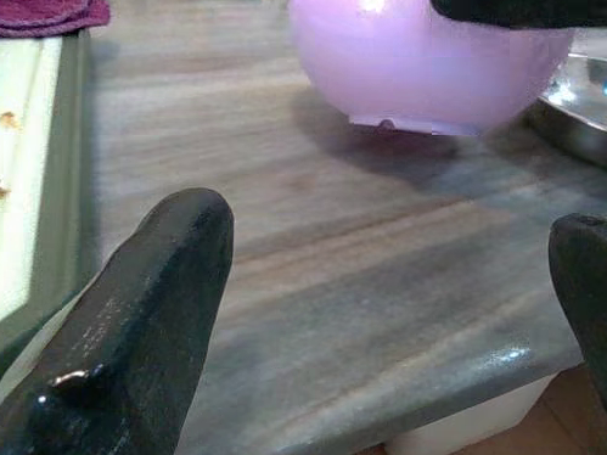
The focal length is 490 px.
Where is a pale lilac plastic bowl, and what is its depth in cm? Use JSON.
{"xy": [400, 66], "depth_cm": 19.2}
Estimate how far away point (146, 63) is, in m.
0.33
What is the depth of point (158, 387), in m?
0.07
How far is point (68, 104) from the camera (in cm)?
21.5
